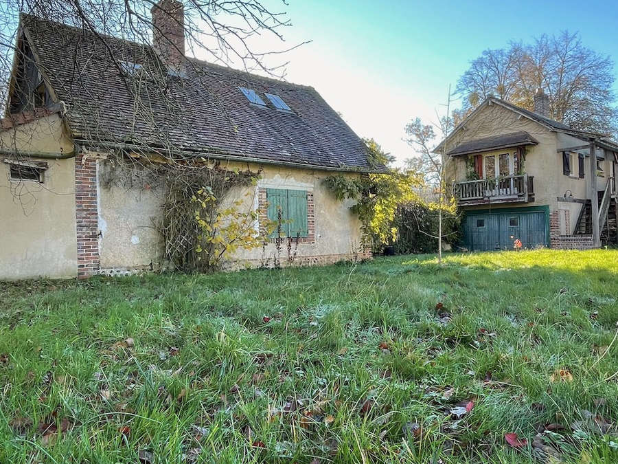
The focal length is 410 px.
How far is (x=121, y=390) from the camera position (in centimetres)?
221

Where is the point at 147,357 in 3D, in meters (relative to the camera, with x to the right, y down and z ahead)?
(-1.10, 0.85, 2.69)

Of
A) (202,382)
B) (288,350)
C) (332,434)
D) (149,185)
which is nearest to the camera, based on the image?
(332,434)

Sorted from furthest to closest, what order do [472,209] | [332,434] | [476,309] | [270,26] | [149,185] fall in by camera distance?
[472,209] → [149,185] → [476,309] → [270,26] → [332,434]

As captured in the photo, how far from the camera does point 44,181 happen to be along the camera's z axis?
6623 mm

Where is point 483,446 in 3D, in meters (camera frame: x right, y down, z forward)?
(0.75, 0.93, 1.82)

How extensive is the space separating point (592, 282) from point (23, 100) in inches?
315

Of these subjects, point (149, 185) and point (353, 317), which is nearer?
point (353, 317)

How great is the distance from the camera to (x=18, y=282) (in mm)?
6181

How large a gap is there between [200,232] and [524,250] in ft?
37.2

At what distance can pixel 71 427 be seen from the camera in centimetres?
183

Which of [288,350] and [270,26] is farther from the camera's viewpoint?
[270,26]

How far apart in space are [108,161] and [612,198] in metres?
20.7

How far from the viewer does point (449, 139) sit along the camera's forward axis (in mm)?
11161

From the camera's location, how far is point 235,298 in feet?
14.8

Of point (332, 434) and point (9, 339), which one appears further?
point (9, 339)

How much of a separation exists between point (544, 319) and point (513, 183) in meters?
15.0

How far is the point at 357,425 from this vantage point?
1922 mm

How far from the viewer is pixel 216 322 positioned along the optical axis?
11.1ft

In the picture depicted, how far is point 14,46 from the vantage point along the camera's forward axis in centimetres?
391

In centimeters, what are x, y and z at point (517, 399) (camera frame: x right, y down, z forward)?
(106, 85, 216)

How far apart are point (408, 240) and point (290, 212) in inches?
290

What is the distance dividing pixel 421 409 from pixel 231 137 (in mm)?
8103
